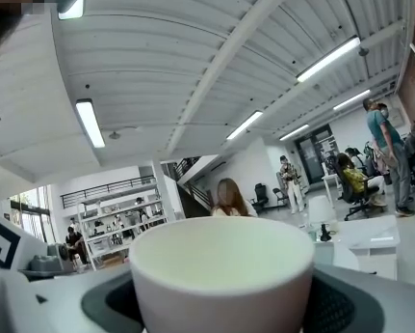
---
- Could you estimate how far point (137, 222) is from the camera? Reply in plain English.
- Looks like 3.00m.
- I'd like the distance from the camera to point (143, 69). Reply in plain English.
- 1.69m from the camera.
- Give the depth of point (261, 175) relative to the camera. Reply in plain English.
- Roughly 4.91m.
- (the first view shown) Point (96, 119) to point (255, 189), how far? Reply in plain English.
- Roughly 4.86m in a straight line.
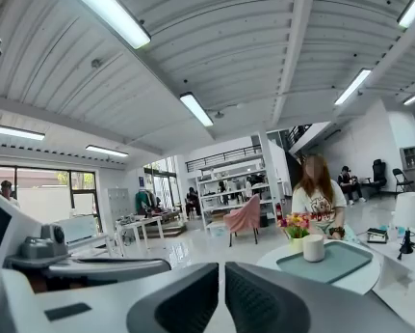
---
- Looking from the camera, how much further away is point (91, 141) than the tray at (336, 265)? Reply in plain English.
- It's 2.84m deeper.
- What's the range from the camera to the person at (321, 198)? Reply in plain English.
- It's roughly 0.98m from the lens.
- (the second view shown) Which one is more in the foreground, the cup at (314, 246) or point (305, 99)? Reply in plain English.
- That's the cup at (314, 246).
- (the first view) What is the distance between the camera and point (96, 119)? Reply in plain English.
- Roughly 1.76m.
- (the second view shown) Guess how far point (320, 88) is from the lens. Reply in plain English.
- Looks like 2.49m.
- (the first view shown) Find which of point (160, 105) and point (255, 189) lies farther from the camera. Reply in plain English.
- Farther: point (255, 189)
